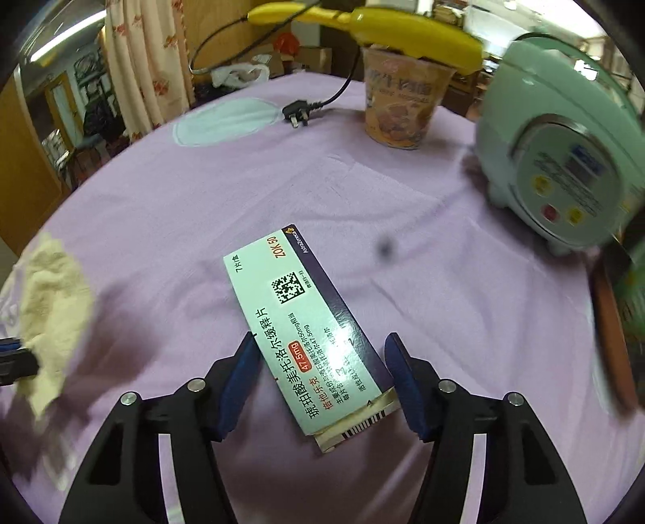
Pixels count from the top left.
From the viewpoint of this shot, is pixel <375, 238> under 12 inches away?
Yes.

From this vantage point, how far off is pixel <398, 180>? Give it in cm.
It's about 22.5 centimeters away.

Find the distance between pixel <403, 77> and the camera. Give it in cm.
I'd say 16.9 centimeters.

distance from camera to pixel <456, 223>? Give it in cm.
Roughly 19.7 centimeters.

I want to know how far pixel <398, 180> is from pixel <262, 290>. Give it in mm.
It's about 180 millimeters.

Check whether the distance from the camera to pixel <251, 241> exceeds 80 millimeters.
Yes.

